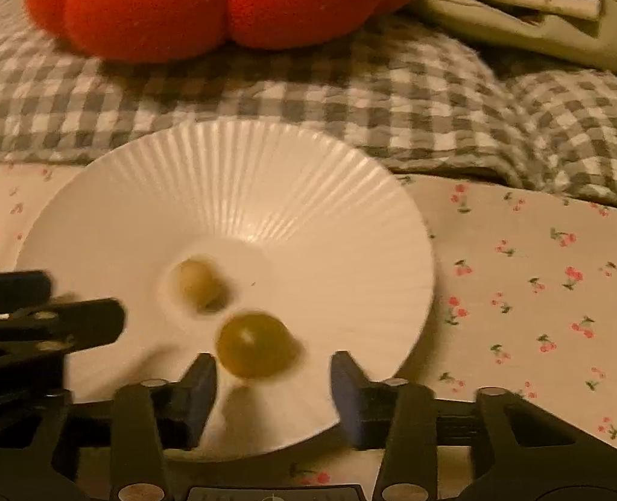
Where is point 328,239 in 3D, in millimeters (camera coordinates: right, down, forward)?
(11, -6, 246)

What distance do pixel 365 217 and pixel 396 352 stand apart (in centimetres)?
8.7

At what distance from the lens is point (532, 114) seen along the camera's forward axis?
14.53 inches

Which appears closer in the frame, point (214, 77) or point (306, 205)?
point (306, 205)

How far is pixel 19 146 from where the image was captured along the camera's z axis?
303 millimetres

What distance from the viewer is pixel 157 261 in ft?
0.81

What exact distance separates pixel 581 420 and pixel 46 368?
23.5 centimetres

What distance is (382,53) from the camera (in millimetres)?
344

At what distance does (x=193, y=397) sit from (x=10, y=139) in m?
0.32

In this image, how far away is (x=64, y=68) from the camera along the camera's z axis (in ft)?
1.03

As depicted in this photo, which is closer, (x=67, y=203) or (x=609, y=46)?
(x=67, y=203)

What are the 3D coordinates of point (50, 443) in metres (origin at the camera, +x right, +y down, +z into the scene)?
(-0.044, 0.033, 0.063)

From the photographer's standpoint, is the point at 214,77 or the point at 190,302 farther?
the point at 214,77

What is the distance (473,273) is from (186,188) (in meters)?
0.18

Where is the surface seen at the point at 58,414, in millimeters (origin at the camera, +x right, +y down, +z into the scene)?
(-48, 32, 74)

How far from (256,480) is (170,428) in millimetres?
99

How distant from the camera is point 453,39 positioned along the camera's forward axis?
41.5 centimetres

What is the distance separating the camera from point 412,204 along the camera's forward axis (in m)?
0.23

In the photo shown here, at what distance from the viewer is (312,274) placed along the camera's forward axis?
0.781ft

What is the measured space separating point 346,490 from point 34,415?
0.06 m

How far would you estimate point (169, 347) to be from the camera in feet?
0.68

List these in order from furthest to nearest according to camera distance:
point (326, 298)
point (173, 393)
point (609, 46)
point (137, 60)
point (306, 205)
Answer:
point (609, 46) > point (137, 60) > point (306, 205) > point (326, 298) > point (173, 393)

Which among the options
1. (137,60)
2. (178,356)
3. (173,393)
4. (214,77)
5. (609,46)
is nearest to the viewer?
(173,393)
